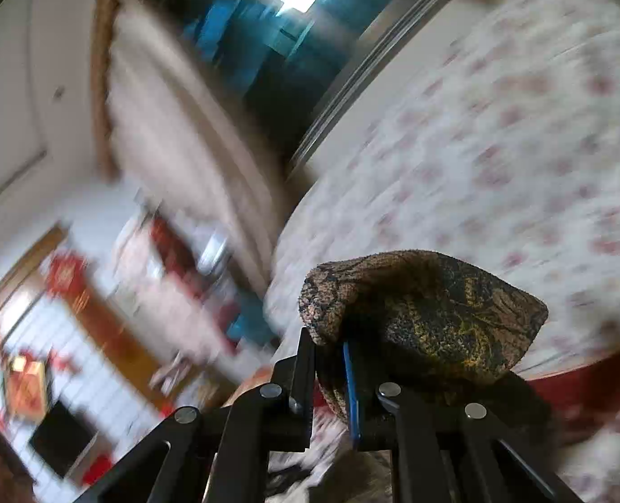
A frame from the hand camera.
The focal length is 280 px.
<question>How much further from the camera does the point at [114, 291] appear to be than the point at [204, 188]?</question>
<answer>Roughly 0.6m.</answer>
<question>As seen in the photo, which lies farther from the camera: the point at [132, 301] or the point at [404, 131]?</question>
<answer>The point at [132, 301].</answer>
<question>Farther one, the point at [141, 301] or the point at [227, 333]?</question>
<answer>The point at [141, 301].</answer>
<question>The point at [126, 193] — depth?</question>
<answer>Roughly 1.9m.</answer>
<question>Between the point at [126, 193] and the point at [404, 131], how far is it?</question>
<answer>Roughly 2.3m.</answer>
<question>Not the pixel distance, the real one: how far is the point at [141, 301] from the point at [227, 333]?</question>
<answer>Roughly 1.0m.</answer>
